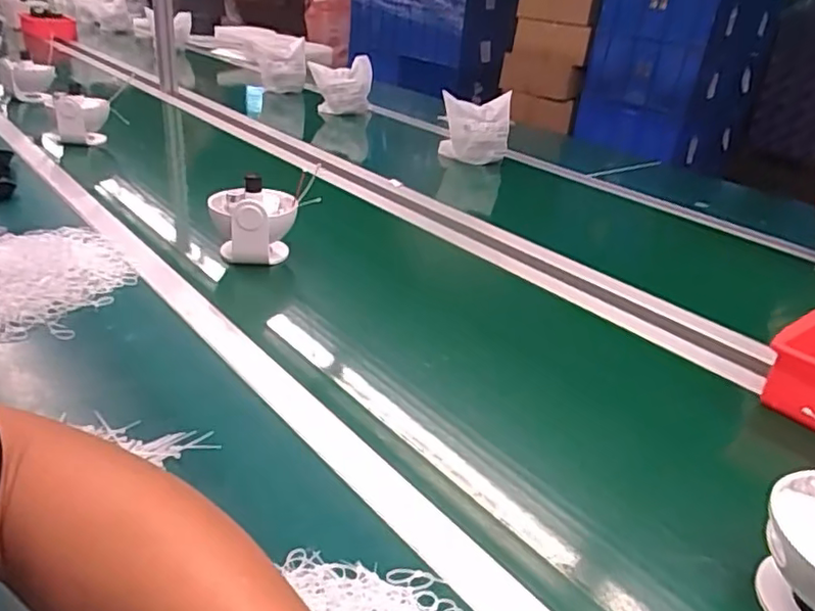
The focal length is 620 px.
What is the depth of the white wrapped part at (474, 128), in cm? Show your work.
Edge pixels: (438, 153), (511, 91)
Real size ≈ 21.9 cm
Size in pixels = √((511 - 438)² + (153 - 91)²) = 96 px
Distance from the camera = focal length · real size / size in pixels = 620 · 21.9 / 96 = 141.4 cm
